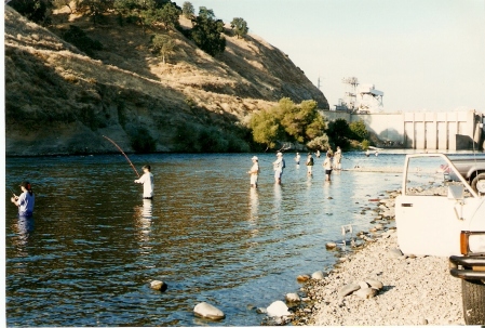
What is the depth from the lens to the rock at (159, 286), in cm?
1123.4
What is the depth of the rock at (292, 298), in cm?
1056.2
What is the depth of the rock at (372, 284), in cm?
1060.9
